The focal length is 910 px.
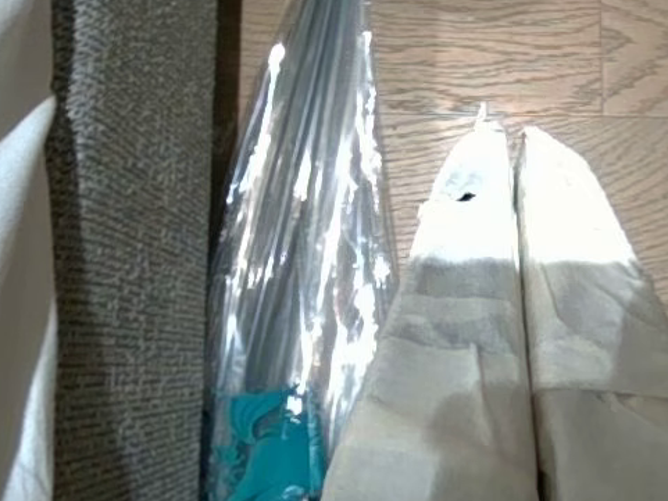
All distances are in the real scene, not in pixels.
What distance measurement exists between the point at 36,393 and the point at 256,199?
0.308 meters

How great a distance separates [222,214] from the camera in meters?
0.613

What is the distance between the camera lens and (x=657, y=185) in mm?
617

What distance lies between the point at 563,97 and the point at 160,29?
317 mm

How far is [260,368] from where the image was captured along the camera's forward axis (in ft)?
1.819

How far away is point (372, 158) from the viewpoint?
0.610 meters

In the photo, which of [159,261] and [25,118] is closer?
[25,118]

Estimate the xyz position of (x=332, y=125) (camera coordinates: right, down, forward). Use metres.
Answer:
(-0.001, -0.085, 0.613)

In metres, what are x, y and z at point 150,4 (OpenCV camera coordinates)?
(-0.083, -0.112, 0.415)

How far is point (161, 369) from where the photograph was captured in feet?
1.432

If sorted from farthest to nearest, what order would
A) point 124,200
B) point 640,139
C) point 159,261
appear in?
1. point 640,139
2. point 159,261
3. point 124,200

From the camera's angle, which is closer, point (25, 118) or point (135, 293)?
point (25, 118)

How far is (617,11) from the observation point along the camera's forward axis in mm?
633

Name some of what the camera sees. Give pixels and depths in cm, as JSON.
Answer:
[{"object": "wrapped umbrella", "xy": [314, 178], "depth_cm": 59.9}]

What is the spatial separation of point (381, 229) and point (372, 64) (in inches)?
4.65

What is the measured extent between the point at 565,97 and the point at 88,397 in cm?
41.3

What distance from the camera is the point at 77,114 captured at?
0.345 m

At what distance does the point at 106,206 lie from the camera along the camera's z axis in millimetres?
366
